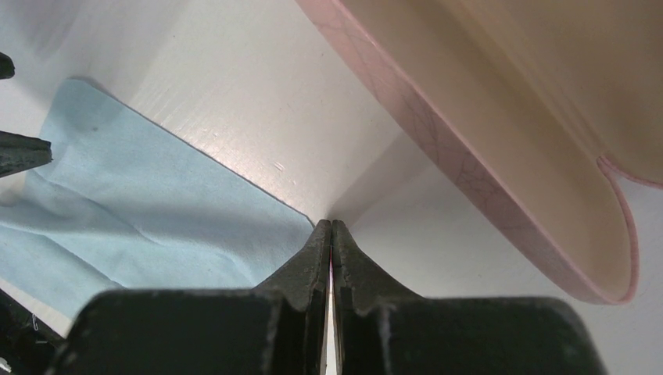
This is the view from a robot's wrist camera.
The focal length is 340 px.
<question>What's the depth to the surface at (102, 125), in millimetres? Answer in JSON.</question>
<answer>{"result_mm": 149}</answer>
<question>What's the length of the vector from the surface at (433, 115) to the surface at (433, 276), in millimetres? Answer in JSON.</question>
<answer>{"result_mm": 92}</answer>
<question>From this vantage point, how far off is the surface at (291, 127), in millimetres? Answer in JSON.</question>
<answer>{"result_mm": 142}</answer>
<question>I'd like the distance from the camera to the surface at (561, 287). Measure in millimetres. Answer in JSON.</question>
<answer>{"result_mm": 98}</answer>
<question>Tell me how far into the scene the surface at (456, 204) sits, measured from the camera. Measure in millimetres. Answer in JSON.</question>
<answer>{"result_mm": 143}</answer>
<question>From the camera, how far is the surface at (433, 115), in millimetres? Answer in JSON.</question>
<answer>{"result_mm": 86}</answer>
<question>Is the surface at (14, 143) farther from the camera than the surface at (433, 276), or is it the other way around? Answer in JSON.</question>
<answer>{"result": "surface at (433, 276)"}</answer>
